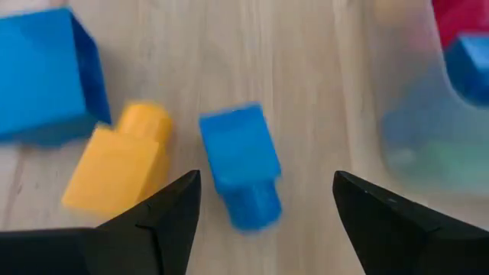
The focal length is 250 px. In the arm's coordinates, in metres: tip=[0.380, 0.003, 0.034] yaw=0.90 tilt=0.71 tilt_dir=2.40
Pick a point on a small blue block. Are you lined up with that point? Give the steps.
Small blue block: at (241, 163)
Spot straight below the gripper: (270, 180)
Gap right in the picture ~ -0.013 m
Gap up in the picture ~ 0.007 m
Picture right, in the arm's axes = (cos(yaw), sin(yaw)) = (cos(0.90), sin(0.90)) = (0.622, 0.783)
Picture up, in the arm's axes = (-sin(yaw), cos(yaw)) = (-0.783, 0.622)
Move = gap right * picture right + gap up * picture up = -0.013 * (0.622, 0.783) + 0.007 * (-0.783, 0.622) = (-0.014, -0.006) m
Goal = tip + move = (0.380, 0.003) + (-0.014, -0.006) = (0.366, -0.003) m
Length of the move = sqrt((-0.014)**2 + (-0.006)**2) = 0.015 m
Lined up (within 0.02 m)? 0.015 < 0.02, so yes
